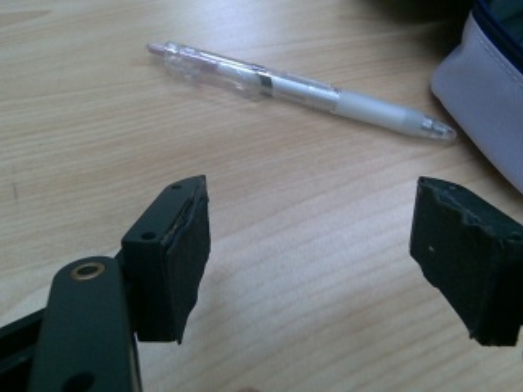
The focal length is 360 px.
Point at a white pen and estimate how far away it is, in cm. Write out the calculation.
Location: (193, 64)
Opposite edges: (152, 53), (455, 134)
Size in the image = √((455 - 152)² + (134 - 53)²) = 314 px
Actual size ≈ 14.7 cm
Distance = focal length × actual size / size in the image = 360 × 14.7 / 314 = 16.9 cm
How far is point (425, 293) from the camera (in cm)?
12.8
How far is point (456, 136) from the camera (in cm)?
16.4
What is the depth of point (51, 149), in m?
0.15
